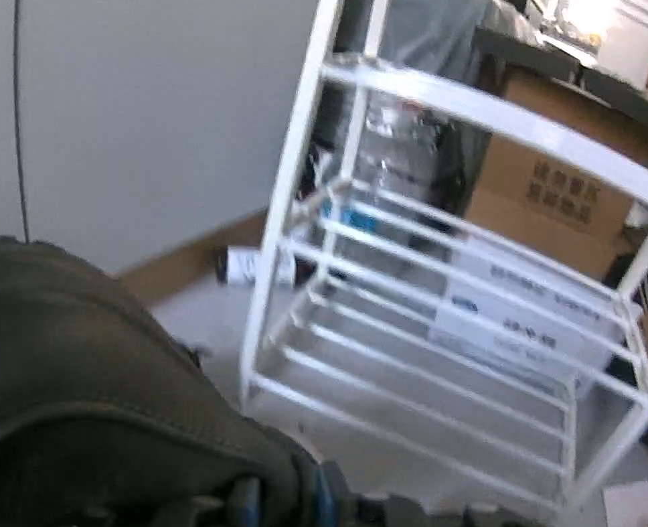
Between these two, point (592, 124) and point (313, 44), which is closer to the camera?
point (313, 44)

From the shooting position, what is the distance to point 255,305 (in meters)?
0.559

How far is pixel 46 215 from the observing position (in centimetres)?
45.4

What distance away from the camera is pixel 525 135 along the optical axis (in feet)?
1.428

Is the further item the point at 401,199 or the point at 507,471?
the point at 401,199

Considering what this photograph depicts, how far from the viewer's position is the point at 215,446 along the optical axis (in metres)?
0.099

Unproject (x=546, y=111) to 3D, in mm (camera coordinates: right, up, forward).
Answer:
(389, 280, 783)

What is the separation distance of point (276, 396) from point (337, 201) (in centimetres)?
26.2

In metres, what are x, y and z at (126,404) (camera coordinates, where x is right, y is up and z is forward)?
(-0.037, -0.026, 0.085)

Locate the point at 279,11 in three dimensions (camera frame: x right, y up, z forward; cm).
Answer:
(-5.2, 34.5, 60.9)

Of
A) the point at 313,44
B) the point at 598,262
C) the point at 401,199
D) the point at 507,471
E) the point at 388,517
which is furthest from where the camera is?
the point at 598,262

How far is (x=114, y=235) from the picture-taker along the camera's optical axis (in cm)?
55.4

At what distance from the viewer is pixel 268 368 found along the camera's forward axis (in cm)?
63.5

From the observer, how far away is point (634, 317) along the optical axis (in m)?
0.564

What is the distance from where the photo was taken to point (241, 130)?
2.202 ft

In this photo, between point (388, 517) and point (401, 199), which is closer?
point (388, 517)

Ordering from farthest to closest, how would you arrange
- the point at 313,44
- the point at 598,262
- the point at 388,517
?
1. the point at 598,262
2. the point at 313,44
3. the point at 388,517

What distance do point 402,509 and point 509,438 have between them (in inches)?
24.50

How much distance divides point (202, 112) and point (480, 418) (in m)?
0.552

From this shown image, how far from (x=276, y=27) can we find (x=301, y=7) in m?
0.056

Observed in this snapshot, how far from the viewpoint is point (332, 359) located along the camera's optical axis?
681mm

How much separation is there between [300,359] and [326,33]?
1.361ft

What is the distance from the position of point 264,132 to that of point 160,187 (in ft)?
0.650
